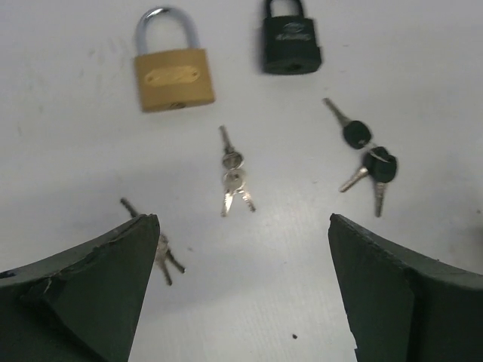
Which way, left or right in the camera view, would the brass padlock at 172,75 need to slide to close the horizontal gap with the black padlock at 290,44?
right

From the camera's view, to catch the black padlock at 290,44 before it topples sideways into the brass padlock at 172,75, put the support on its left or right side?
left

